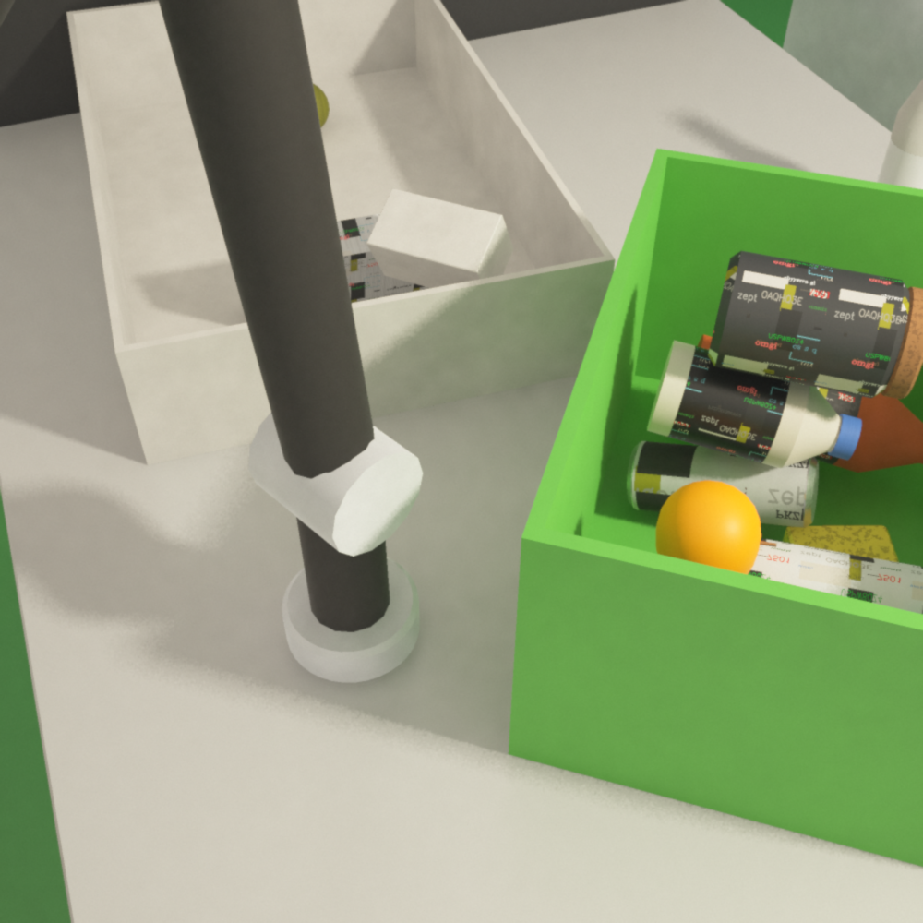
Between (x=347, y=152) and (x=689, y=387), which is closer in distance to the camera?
(x=689, y=387)

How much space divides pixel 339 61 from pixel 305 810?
95.8 cm

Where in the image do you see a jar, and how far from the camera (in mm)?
(819, 326), 704 mm

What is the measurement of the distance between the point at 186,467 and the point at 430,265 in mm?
260

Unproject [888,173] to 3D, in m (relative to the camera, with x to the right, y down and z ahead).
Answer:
(0.407, -0.274, 1.069)

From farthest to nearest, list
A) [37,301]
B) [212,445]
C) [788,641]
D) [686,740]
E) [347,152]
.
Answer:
[347,152] > [37,301] > [212,445] > [686,740] > [788,641]

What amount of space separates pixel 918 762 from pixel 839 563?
0.145 meters

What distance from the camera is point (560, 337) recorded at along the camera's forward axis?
95.8 cm

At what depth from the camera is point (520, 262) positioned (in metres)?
1.108

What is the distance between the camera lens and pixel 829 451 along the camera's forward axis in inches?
30.92

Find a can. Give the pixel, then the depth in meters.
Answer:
(755, 479), 0.806 meters

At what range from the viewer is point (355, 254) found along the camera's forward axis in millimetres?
977

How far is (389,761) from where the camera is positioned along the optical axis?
733 millimetres

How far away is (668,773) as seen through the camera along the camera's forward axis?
69.5cm

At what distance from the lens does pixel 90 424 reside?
37.52 inches

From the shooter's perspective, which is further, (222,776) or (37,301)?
(37,301)

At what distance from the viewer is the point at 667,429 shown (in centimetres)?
78.4

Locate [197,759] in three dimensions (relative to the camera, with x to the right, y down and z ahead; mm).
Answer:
(-172, 195, 734)

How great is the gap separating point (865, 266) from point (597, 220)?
37.0 centimetres
